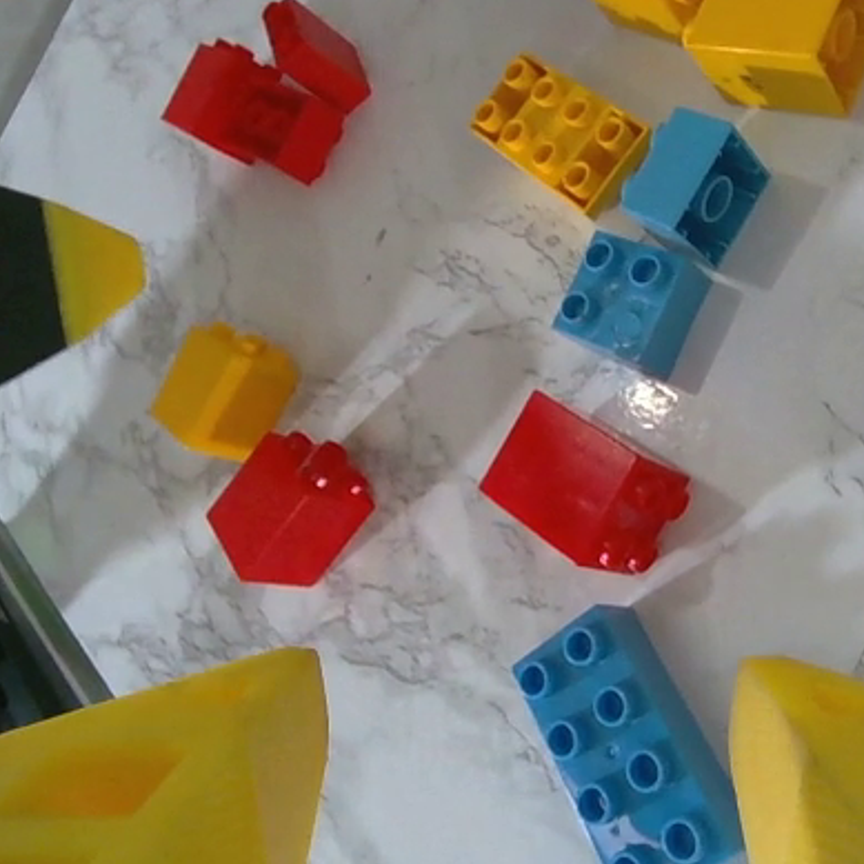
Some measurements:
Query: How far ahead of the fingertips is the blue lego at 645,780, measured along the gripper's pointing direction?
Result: 0.073 m
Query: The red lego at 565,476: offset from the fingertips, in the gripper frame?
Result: right: 0.009 m, down: 0.048 m, forward: 0.120 m
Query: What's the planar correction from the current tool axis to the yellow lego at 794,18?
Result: right: 0.066 m, up: 0.058 m
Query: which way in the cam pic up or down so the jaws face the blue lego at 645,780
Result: down
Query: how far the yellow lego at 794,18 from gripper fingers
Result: 0.190 m
